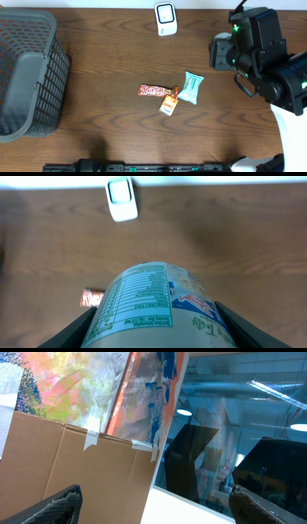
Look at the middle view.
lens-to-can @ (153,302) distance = 2.6 in.
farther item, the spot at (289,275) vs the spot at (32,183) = The spot at (32,183).
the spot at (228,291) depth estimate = 19.2 in.
